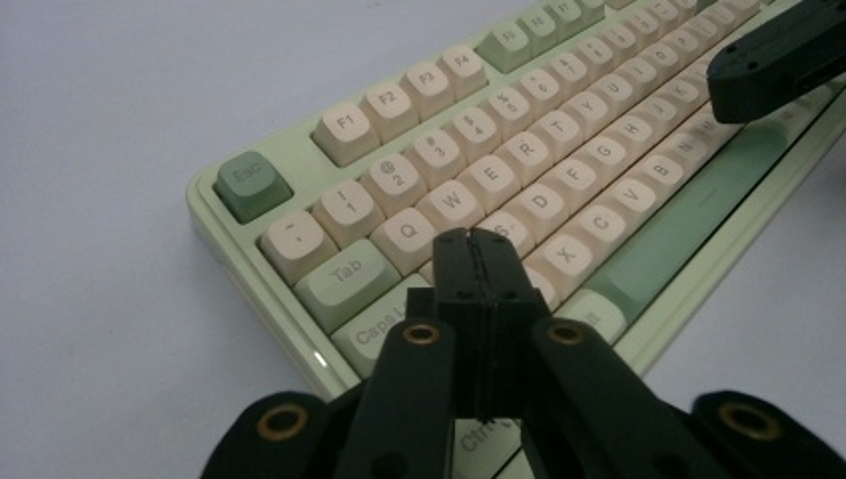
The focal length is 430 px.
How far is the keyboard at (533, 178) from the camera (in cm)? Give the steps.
True span ≈ 13.8 cm
Edges: (461, 42), (637, 372)
Apparent span = sqrt((637 - 461)^2 + (372 - 42)^2) = 374 px
Distance = focal length * true span / apparent span = 430 * 13.8 / 374 = 15.9 cm
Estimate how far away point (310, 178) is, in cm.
14.8
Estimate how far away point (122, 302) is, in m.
0.151
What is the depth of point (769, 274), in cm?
17.2
